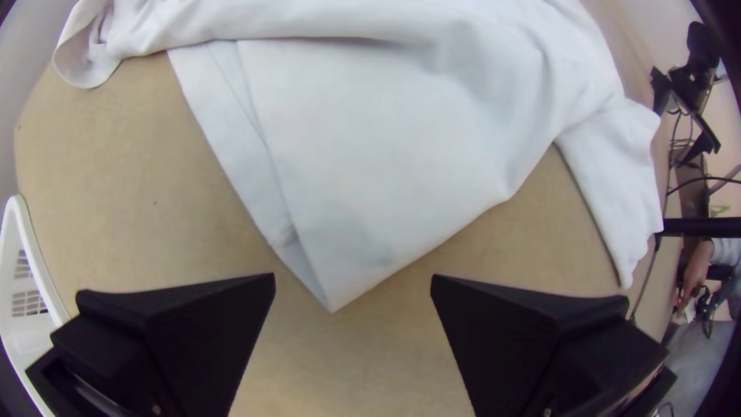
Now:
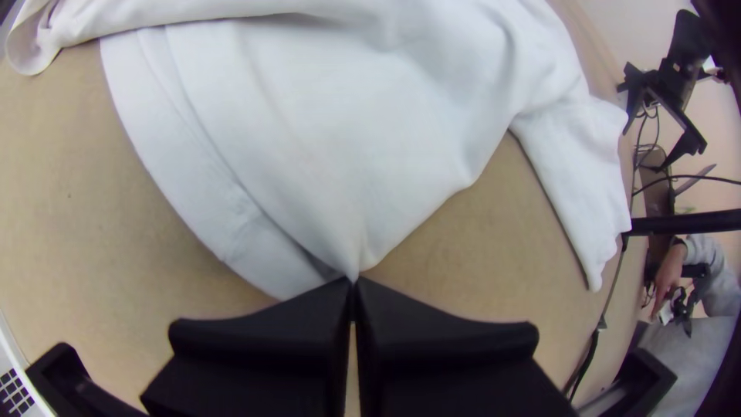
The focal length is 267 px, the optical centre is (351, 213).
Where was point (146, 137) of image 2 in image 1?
[238, 151]
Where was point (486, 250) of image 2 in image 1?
[530, 248]
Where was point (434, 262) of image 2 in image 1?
[487, 258]
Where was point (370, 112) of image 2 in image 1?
[437, 131]
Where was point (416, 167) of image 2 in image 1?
[475, 178]
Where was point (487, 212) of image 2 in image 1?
[532, 215]
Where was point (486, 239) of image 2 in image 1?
[530, 238]
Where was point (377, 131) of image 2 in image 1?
[443, 148]
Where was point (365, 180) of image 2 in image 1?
[434, 189]
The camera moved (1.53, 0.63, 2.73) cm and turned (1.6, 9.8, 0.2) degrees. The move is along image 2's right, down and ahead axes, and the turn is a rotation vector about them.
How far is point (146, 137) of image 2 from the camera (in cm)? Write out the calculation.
In image 1: (238, 151)
Lens distortion: too large to triangulate
Depth by eye ≈ 9.9 cm
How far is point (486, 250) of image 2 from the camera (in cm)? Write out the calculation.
In image 1: (530, 248)
Lens distortion: too large to triangulate
Depth by eye ≈ 15.0 cm
